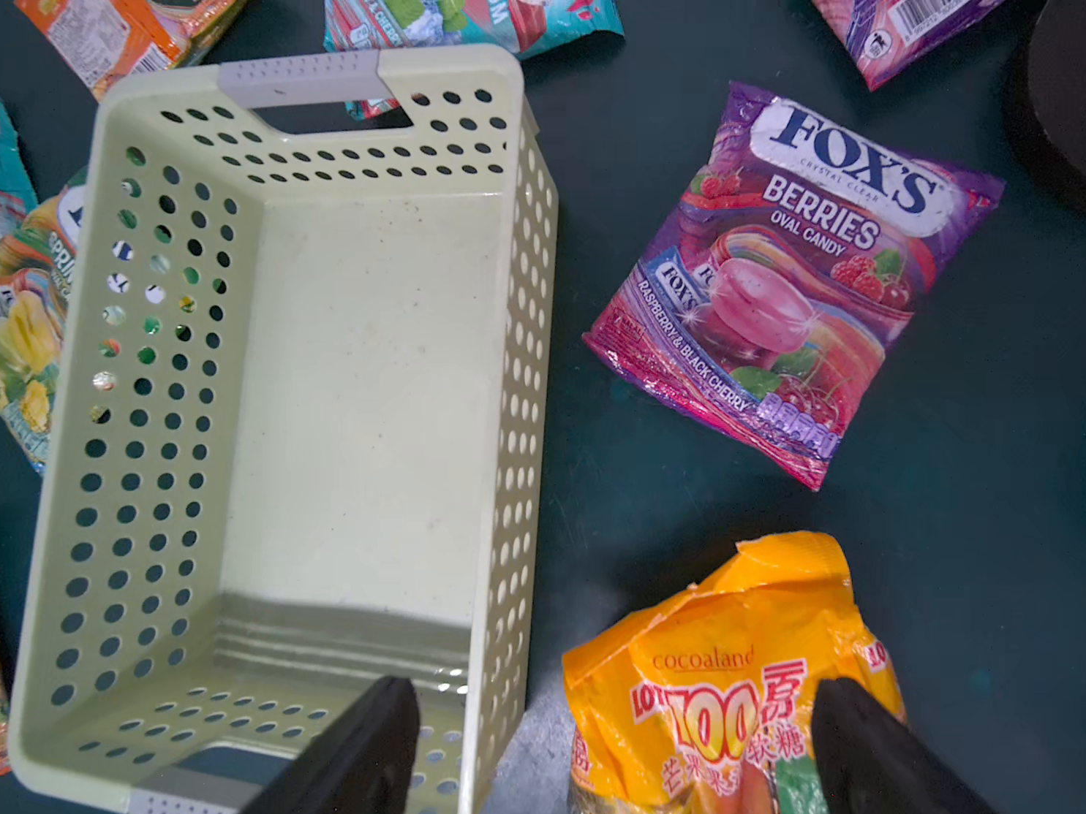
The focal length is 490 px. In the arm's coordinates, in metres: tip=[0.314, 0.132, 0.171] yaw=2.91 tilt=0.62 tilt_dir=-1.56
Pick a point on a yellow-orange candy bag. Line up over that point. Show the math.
Yellow-orange candy bag: at (689, 689)
Where the gripper would land: (659, 579)
Offset right in the picture: about 0.015 m
Offset up in the picture: about -0.032 m
Picture right, in the arm's axes = (cos(yaw), sin(yaw)) = (cos(2.91), sin(2.91)) = (-0.973, 0.230)
Picture up, in the arm's axes = (-sin(yaw), cos(yaw)) = (-0.230, -0.973)
Move = offset right * picture right + offset up * picture up = 0.015 * (-0.973, 0.230) + (-0.032) * (-0.230, -0.973) = (-0.007, 0.035) m
New position = tip + move = (0.314, 0.132) + (-0.007, 0.035) = (0.307, 0.167) m
Distance to move = sqrt((-0.007)^2 + 0.035^2) = 0.036 m
Lined up already (within 0.02 m)? 0.036 >= 0.02, so no
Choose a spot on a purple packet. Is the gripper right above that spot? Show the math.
Purple packet: at (752, 321)
Where the gripper would land: (659, 579)
Offset right in the picture: about 0.046 m
Offset up in the picture: about 0.118 m
Picture right, in the arm's axes = (cos(yaw), sin(yaw)) = (cos(2.91), sin(2.91)) = (-0.973, 0.230)
Picture up, in the arm's axes = (-sin(yaw), cos(yaw)) = (-0.230, -0.973)
Move = offset right * picture right + offset up * picture up = 0.046 * (-0.973, 0.230) + 0.118 * (-0.230, -0.973) = (-0.072, -0.104) m
New position = tip + move = (0.314, 0.132) + (-0.072, -0.104) = (0.242, 0.028) m
Distance to move = sqrt((-0.072)^2 + (-0.104)^2) = 0.126 m
Lined up (within 0.02 m)? 0.126 >= 0.02, so no
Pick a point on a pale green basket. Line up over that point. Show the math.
Pale green basket: at (284, 543)
Where the gripper would land: (659, 579)
Offset right in the picture: about -0.217 m
Offset up in the picture: about 0.013 m
Picture right, in the arm's axes = (cos(yaw), sin(yaw)) = (cos(2.91), sin(2.91)) = (-0.973, 0.230)
Picture up, in the arm's axes = (-sin(yaw), cos(yaw)) = (-0.230, -0.973)
Move = offset right * picture right + offset up * picture up = -0.217 * (-0.973, 0.230) + 0.013 * (-0.230, -0.973) = (0.208, -0.063) m
New position = tip + move = (0.314, 0.132) + (0.208, -0.063) = (0.522, 0.069) m
Distance to move = sqrt(0.208^2 + (-0.063)^2) = 0.217 m
Lined up already (within 0.02 m)? 0.217 >= 0.02, so no
